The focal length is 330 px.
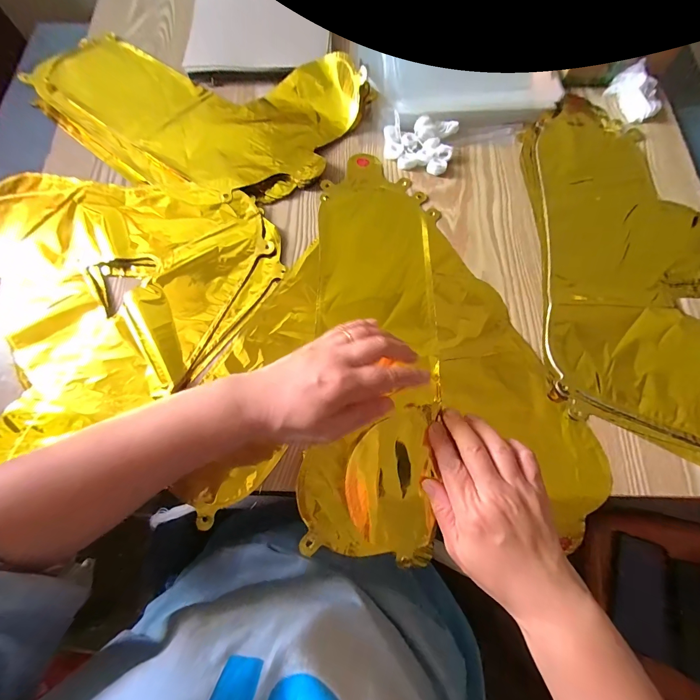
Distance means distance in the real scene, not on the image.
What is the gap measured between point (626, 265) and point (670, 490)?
0.735ft

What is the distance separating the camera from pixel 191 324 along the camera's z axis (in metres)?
0.344

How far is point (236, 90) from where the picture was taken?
0.468 m

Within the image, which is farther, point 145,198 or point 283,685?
point 145,198

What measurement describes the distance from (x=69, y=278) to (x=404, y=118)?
44.0 cm

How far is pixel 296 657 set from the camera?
0.195 meters

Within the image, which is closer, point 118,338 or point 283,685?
point 283,685

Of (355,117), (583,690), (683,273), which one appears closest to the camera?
(583,690)

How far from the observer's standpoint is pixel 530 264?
0.368 meters

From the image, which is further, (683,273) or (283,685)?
(683,273)

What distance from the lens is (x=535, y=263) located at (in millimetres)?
367

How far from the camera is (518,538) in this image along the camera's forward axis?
239 millimetres

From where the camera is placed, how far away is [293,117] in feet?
1.444

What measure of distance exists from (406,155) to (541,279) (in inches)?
8.65

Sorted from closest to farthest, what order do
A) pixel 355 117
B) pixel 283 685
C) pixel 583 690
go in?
pixel 283 685
pixel 583 690
pixel 355 117

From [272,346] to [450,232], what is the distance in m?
0.238

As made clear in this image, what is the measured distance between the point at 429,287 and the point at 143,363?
0.303 metres

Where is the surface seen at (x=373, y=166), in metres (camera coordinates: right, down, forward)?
(0.029, -0.229, 0.415)

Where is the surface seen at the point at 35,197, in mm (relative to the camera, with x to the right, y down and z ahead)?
(-383, -186, 405)

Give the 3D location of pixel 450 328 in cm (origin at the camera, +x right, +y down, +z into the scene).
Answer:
(10.3, -2.2, 34.1)

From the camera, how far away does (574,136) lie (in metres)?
0.417

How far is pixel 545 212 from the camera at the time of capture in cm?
38.7

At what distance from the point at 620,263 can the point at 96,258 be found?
58.1 centimetres
